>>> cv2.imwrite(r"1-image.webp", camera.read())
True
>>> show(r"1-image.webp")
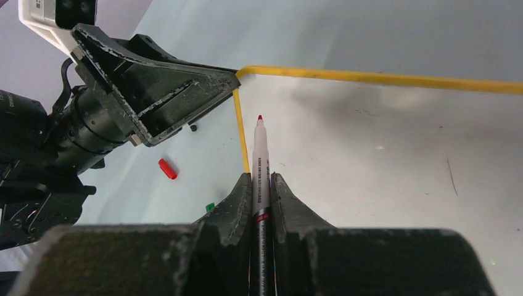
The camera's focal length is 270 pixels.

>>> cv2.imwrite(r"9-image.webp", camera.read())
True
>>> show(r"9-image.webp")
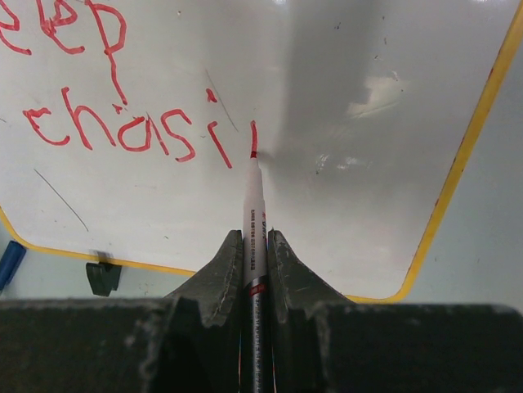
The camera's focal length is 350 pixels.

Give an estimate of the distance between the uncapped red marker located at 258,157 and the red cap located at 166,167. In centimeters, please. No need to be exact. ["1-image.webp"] about 34 centimeters
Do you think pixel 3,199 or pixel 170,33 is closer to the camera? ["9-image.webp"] pixel 170,33
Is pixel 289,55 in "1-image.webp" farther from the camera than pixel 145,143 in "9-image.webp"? yes
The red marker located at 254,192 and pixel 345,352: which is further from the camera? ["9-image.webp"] the red marker located at 254,192
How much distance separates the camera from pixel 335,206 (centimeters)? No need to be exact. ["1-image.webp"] about 25 centimeters
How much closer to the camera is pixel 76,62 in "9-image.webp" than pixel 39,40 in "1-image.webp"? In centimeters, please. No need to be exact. 33 centimeters
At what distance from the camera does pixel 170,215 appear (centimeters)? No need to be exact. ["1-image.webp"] about 42 centimeters
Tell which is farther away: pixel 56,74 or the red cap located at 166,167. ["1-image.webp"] pixel 56,74
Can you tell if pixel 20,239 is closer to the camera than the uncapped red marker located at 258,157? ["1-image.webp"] no
